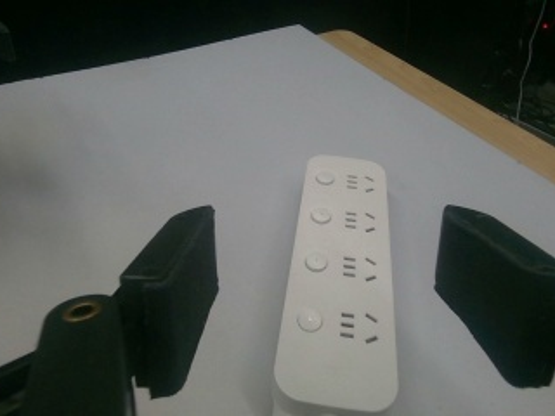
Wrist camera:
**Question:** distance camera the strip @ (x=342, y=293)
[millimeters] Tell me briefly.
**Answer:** The strip @ (x=342, y=293) sits about 235 mm away.

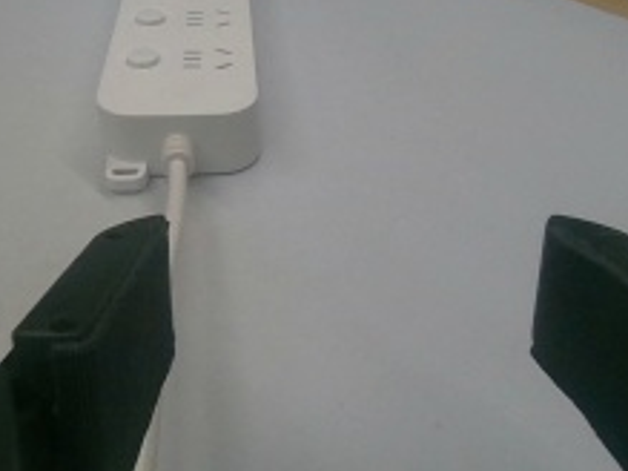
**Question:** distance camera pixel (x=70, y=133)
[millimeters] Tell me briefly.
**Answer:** Pixel (x=70, y=133) sits about 287 mm away.

